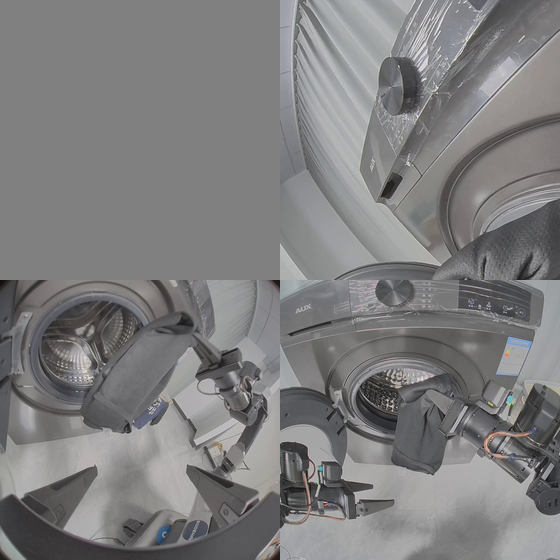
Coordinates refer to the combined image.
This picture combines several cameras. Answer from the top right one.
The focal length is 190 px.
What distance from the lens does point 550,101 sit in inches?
4.48

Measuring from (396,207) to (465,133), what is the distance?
0.27 metres

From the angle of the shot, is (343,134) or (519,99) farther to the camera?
(343,134)

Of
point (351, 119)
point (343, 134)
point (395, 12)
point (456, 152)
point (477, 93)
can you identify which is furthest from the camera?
point (343, 134)

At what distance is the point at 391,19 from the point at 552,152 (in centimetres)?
104.2

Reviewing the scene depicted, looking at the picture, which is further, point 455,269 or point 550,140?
point 550,140

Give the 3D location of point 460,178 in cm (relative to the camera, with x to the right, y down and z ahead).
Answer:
(4.8, 4.7, 22.7)

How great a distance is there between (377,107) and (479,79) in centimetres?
17.6

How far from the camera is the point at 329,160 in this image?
2.60 meters

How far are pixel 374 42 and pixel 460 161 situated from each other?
1.07 metres

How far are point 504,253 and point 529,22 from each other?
0.14m

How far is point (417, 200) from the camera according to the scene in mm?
312

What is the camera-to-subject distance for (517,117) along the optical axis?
13.7cm

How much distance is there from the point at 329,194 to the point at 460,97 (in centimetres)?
413.2

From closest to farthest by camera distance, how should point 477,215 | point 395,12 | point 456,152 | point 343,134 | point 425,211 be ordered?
point 456,152 → point 477,215 → point 425,211 → point 395,12 → point 343,134

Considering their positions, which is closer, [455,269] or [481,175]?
[455,269]

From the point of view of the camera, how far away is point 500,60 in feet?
0.42

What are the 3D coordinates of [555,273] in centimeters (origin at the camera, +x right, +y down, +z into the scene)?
(4.9, 5.1, 5.0)

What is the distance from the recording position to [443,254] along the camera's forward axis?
1.142 feet

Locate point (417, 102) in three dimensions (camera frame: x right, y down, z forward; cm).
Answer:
(-0.3, -3.8, 20.2)

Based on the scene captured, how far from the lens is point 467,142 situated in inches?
7.25

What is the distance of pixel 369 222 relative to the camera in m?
2.55

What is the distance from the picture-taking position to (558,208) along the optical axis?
0.07 meters
